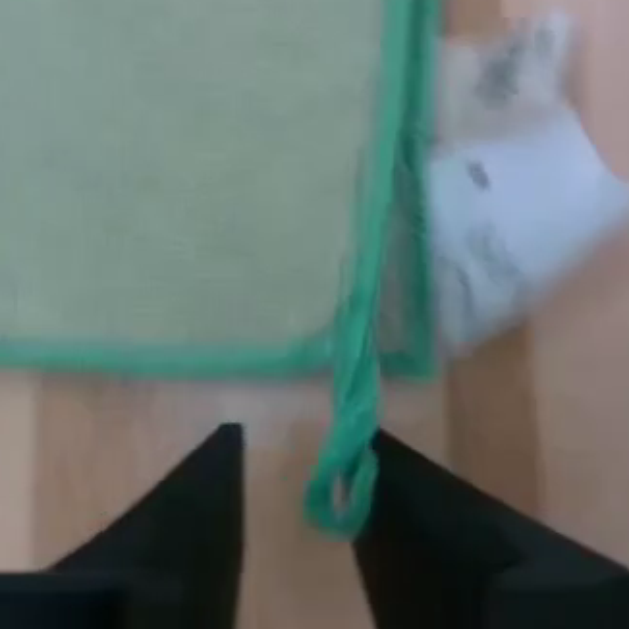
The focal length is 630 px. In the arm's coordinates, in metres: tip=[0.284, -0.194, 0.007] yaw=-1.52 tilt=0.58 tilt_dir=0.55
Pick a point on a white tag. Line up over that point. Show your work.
White tag: at (527, 197)
Going straight down, the gripper lands at: (308, 447)
Gap right in the image ≈ 0.043 m
Gap up in the image ≈ 0.045 m
Image right, in the arm's axes = (cos(yaw), sin(yaw)) = (cos(-1.52), sin(-1.52)) = (0.051, -0.999)
Image up, in the arm's axes = (-sin(yaw), cos(yaw)) = (0.999, 0.051)
Move = gap right · image right + gap up · image up = 0.043 · (0.051, -0.999) + 0.045 · (0.999, 0.051) = (0.047, -0.041) m
Target = tip + move = (0.284, -0.194) + (0.047, -0.041) = (0.331, -0.235) m
Distance to move = √(0.047² + (-0.041)²) = 0.062 m
Lined up before the move (within 0.02 m)? 0.062 ≥ 0.02, so no
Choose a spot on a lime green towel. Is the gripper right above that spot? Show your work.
Lime green towel: at (68, 172)
Going straight down, the gripper lands at: (308, 447)
Gap right in the image ≈ -0.052 m
Gap up in the image ≈ 0.062 m
Image right, in the arm's axes = (cos(yaw), sin(yaw)) = (cos(-1.52), sin(-1.52)) = (0.051, -0.999)
Image up, in the arm's axes = (-sin(yaw), cos(yaw)) = (0.999, 0.051)
Move = gap right · image right + gap up · image up = -0.052 · (0.051, -0.999) + 0.062 · (0.999, 0.051) = (0.059, 0.055) m
Target = tip + move = (0.284, -0.194) + (0.059, 0.055) = (0.343, -0.139) m
Distance to move = √(0.059² + 0.055²) = 0.081 m
Lined up (within 0.02 m)? 0.081 ≥ 0.02, so no
